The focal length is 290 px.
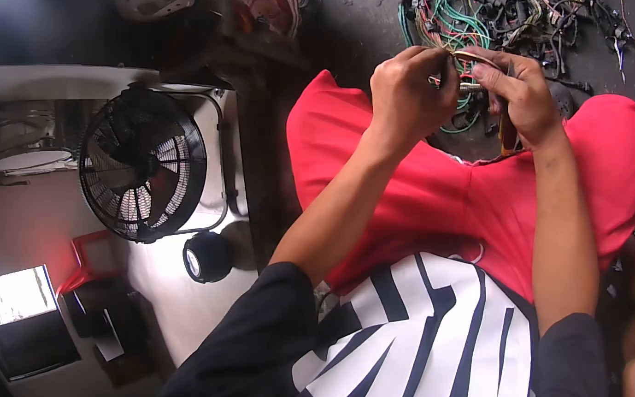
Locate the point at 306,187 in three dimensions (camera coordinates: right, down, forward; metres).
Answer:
(-0.018, -0.017, 0.443)

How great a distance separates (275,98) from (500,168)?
828 millimetres

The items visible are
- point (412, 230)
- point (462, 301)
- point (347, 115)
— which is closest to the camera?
point (462, 301)

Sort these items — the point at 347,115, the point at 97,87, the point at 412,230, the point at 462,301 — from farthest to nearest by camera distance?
the point at 97,87 > the point at 347,115 > the point at 412,230 > the point at 462,301

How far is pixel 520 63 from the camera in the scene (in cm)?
20.0

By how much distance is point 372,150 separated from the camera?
0.928 ft

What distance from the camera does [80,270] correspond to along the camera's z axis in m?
1.757

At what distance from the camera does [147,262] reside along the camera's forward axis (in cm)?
185.4

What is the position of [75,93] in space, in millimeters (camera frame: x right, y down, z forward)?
(-937, -375, 744)

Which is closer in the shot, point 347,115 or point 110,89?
point 347,115

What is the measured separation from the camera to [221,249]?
3.528 ft

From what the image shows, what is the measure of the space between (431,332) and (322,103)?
0.356 m

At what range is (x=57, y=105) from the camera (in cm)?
81.1

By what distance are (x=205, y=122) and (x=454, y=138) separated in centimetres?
99.0

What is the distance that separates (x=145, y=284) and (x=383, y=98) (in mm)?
2354

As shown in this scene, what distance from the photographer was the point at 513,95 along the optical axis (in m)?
0.196

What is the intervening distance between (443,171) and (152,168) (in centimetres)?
92.2

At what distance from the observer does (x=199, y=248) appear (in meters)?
1.069

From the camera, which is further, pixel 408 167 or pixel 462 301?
pixel 408 167

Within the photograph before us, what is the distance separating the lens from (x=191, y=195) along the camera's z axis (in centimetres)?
112.3

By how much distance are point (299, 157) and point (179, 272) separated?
4.986 ft

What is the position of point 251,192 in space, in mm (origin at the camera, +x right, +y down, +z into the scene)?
(-261, -20, 1119)

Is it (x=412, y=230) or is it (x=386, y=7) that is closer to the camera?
(x=412, y=230)
